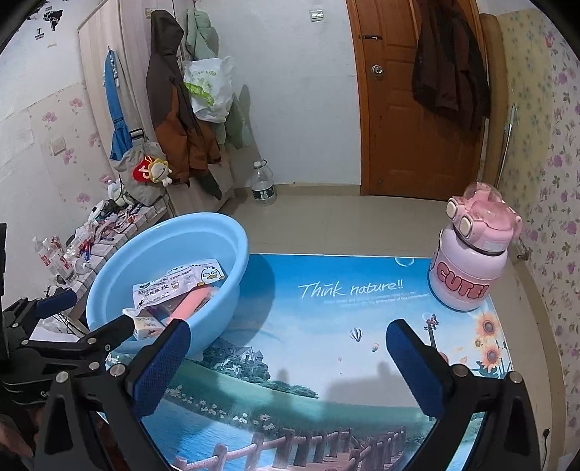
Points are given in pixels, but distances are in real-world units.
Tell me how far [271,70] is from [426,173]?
123.5cm

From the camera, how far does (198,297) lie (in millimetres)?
303

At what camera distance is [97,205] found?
37.41 inches

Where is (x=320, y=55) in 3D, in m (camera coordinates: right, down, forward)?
(0.189, -1.108, 1.103)

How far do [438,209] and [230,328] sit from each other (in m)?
1.61

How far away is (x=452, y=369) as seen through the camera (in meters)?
0.06

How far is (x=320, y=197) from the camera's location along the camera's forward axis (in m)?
1.69

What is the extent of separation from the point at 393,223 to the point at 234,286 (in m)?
1.31

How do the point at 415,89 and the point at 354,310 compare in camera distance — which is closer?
the point at 354,310

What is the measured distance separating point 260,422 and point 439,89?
1.48 m

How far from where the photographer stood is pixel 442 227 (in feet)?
4.07

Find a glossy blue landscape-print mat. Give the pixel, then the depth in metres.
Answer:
[325, 333], 0.268 metres

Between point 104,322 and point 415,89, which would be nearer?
point 104,322

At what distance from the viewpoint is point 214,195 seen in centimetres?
144.6

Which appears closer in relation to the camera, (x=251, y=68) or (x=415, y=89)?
(x=415, y=89)

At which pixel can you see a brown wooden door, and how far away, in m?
(420,105), 1.122 m

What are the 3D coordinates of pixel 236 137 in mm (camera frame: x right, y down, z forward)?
(-327, -612, 1330)

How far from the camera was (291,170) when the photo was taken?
166.1 cm

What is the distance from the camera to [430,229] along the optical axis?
1247 mm
